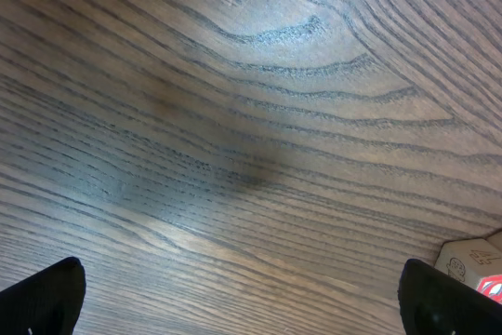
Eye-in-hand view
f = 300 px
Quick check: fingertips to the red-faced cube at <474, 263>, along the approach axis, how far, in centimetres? 6.8
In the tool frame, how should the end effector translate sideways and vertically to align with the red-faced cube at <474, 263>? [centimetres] right: 14.6; down: 6.1
